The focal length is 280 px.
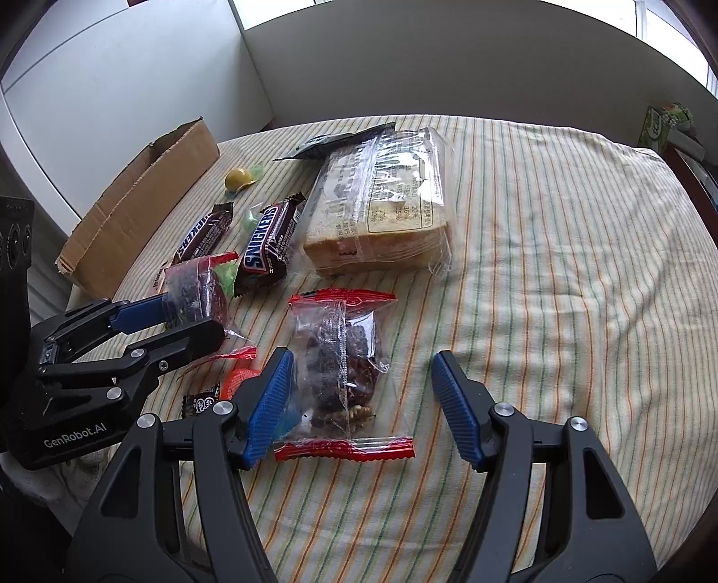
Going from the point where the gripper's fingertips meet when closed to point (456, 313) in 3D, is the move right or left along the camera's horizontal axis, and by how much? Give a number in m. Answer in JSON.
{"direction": "right", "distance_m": 0.047}

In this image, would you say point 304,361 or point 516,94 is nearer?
point 304,361

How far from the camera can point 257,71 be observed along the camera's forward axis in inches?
22.90

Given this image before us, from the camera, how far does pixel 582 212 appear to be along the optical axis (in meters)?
0.149

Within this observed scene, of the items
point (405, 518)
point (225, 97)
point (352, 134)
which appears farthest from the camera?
point (225, 97)

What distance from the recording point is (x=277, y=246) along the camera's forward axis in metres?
0.160

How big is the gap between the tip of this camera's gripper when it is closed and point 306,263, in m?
0.063

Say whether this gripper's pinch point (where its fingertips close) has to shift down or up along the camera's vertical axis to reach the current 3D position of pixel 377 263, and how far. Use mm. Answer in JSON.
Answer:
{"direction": "up", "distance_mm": 47}

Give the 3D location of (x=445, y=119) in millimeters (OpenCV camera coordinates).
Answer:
(90, -174, 246)

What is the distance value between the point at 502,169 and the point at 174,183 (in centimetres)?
34.2

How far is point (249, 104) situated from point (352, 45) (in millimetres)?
321

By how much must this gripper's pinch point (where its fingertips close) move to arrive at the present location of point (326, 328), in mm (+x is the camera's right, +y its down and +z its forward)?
(-15, -18, -18)

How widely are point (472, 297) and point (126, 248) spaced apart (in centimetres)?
32.1

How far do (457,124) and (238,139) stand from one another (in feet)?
0.957

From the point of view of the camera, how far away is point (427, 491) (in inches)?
3.47

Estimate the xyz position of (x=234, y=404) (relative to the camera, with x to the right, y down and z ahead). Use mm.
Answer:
(-39, 37, 73)

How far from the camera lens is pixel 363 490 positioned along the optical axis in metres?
0.094

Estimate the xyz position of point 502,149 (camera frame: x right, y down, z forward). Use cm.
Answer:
(12.7, -11.9, 20.2)

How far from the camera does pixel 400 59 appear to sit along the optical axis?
0.497 metres

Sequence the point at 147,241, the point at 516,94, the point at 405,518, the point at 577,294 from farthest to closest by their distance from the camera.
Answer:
the point at 516,94
the point at 147,241
the point at 577,294
the point at 405,518

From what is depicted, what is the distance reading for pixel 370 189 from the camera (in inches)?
5.54

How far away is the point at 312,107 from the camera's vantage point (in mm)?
669

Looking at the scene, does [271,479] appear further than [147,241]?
No

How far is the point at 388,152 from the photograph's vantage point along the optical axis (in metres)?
0.160

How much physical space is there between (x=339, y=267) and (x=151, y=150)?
438 mm

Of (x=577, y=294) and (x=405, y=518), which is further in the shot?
(x=577, y=294)

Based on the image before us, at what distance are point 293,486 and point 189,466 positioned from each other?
0.217 feet
